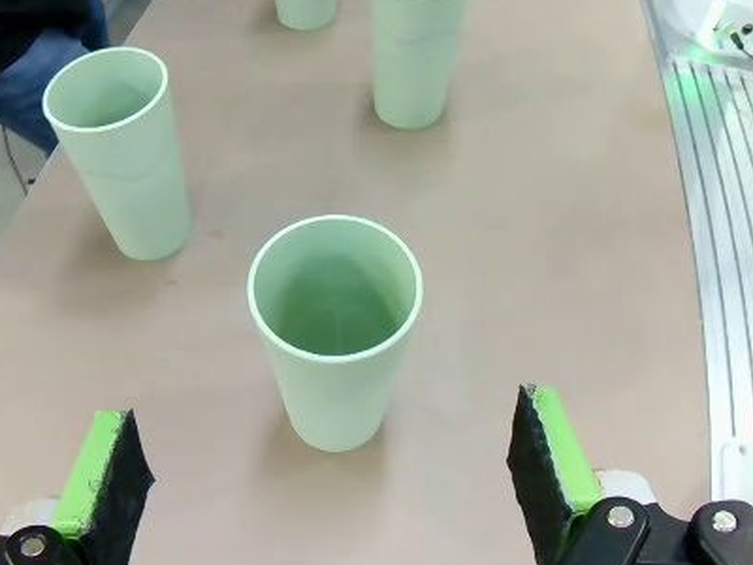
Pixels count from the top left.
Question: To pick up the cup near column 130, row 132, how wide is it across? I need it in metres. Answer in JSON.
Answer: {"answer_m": 0.076}

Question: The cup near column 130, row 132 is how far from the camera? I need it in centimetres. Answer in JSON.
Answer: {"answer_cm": 43.9}

